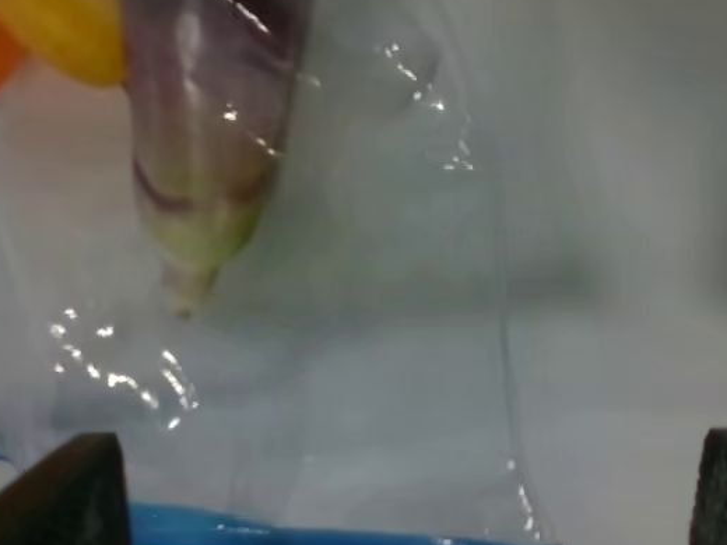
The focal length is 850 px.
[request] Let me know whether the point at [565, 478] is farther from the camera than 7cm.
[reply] Yes
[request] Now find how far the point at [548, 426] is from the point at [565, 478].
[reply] 0.9cm
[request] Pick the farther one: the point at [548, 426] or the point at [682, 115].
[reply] The point at [548, 426]
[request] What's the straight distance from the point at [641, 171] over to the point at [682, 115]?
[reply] 1.0cm
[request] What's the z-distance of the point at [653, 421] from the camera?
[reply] 13.1cm
